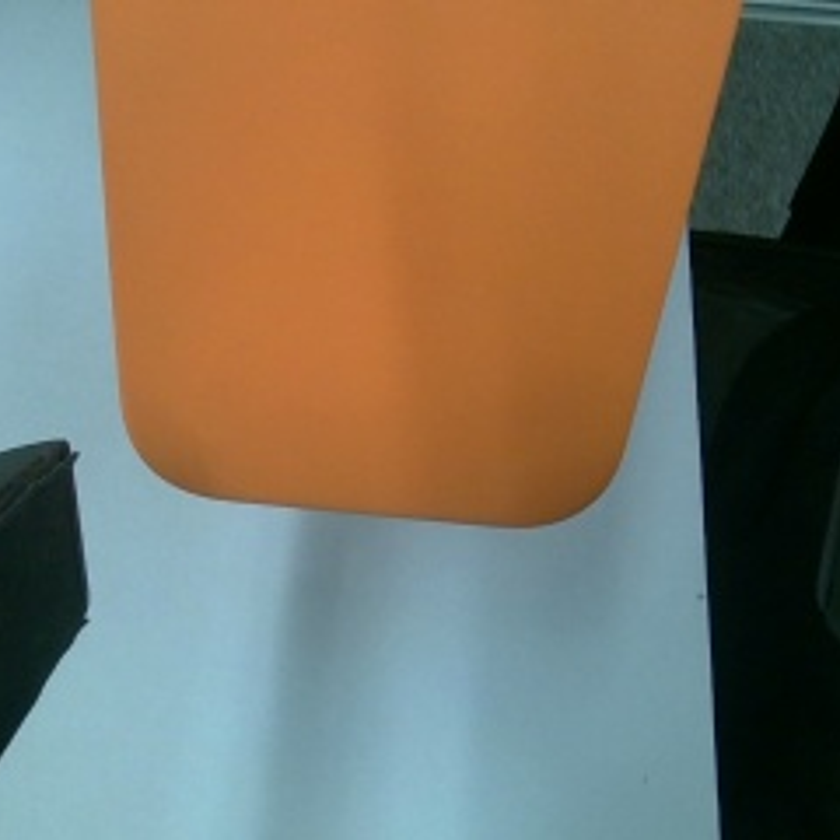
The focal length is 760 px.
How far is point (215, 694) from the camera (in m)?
0.17
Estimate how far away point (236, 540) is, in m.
0.18
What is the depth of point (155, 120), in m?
0.08
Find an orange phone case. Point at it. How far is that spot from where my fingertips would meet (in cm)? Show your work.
Where the fingertips would meet: at (436, 470), depth ≈ 11.4 cm
Orange phone case: at (400, 166), depth ≈ 8.1 cm
Forward = object depth - fingertip depth = 8.1 - 11.4 = -3.3 cm
Right of the fingertips ≈ -0.6 cm
Down from the fingertips ≈ -3.5 cm
Straight-line distance = √(forward² + right² + down²) = √((-3.3)² + (-0.6)² + (-3.5)²) = 4.8 cm
